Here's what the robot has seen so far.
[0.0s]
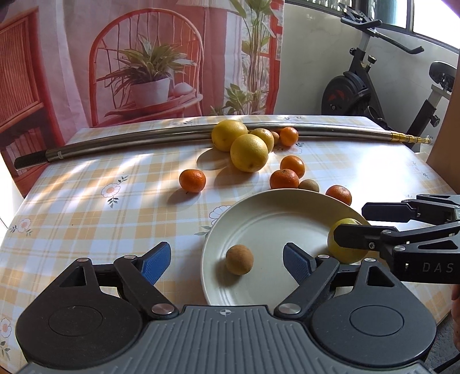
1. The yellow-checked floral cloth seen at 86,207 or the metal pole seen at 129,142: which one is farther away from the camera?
the metal pole
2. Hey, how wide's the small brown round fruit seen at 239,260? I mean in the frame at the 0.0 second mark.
2.6 cm
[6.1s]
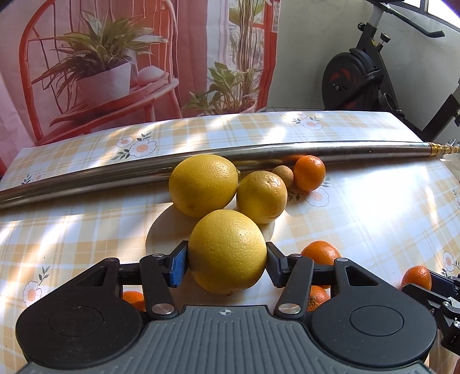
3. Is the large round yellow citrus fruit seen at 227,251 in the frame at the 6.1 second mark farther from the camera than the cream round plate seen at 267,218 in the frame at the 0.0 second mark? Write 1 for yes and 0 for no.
0
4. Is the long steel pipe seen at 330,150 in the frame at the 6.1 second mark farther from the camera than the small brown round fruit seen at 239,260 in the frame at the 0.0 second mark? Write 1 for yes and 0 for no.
1
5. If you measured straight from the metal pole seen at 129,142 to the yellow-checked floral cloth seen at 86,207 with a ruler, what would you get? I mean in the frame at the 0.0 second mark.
15.8 cm
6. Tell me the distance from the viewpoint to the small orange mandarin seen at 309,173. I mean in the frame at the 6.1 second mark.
20.4 cm
